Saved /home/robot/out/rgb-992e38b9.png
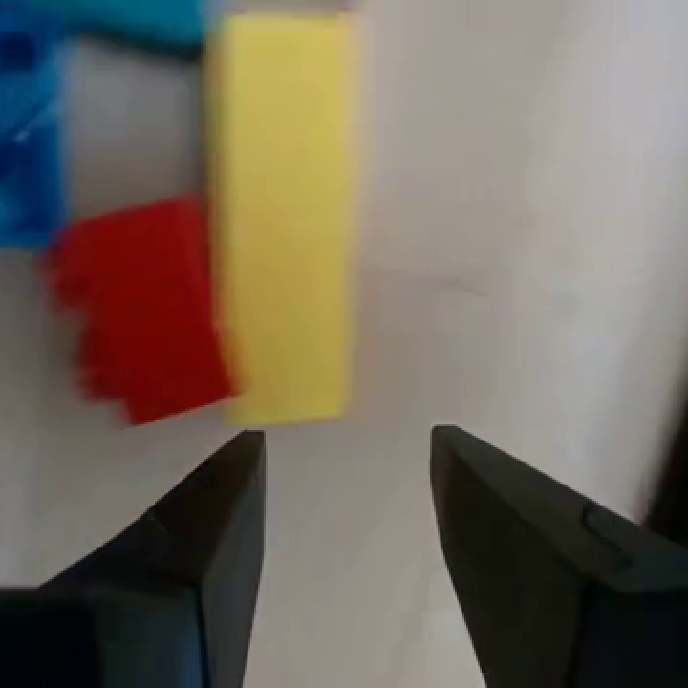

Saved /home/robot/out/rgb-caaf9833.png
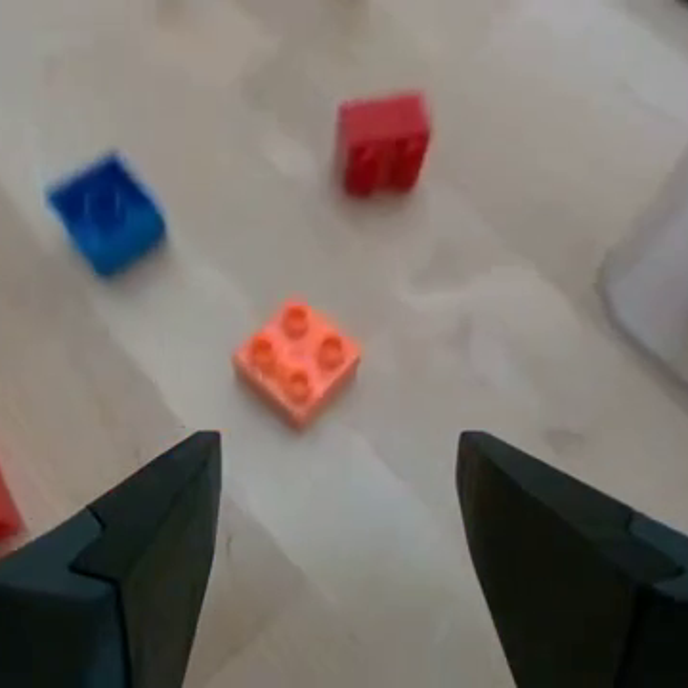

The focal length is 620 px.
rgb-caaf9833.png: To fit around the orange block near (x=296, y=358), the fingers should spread 3.4 centimeters.
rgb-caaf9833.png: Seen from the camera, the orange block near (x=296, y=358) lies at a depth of 20.6 centimeters.
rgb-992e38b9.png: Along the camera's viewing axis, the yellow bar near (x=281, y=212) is 10.7 centimeters out.
